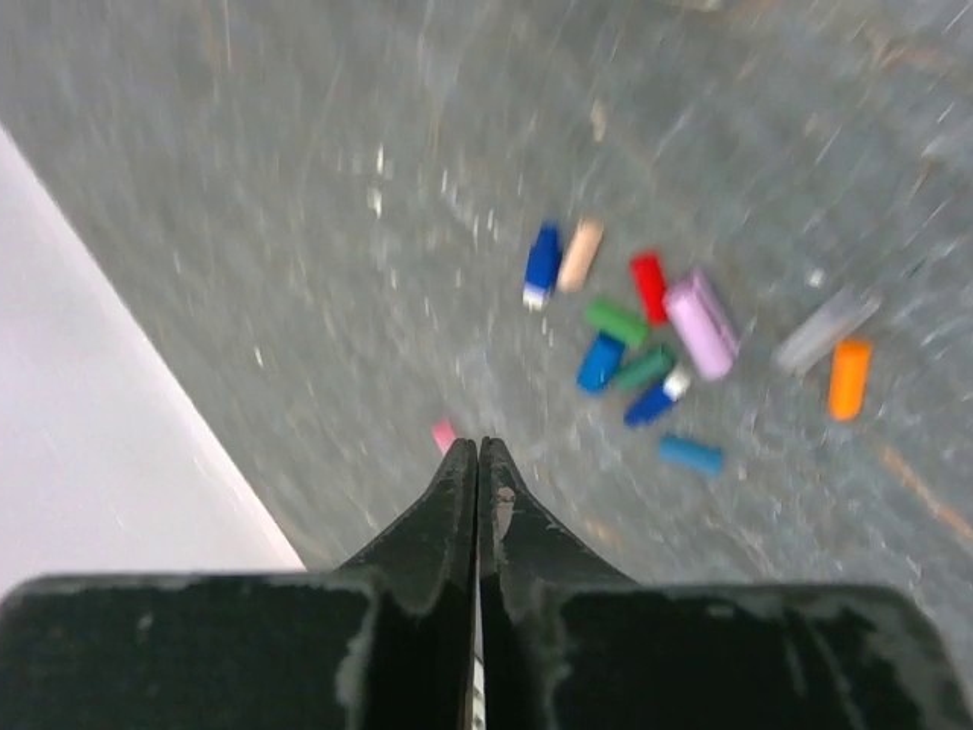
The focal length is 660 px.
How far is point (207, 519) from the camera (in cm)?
62.6
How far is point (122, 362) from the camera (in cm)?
61.3
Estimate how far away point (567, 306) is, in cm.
32.9
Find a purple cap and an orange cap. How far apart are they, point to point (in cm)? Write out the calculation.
Purple cap: at (698, 320), depth ≈ 27.4 cm
Orange cap: at (850, 364), depth ≈ 25.9 cm
Gap across the image ≈ 5.9 cm
Depth gap = 27.4 - 25.9 = 1.5 cm
Straight-line distance = sqrt(gap across the image^2 + depth gap^2) = sqrt(5.9^2 + 1.5^2) = 6.1 cm
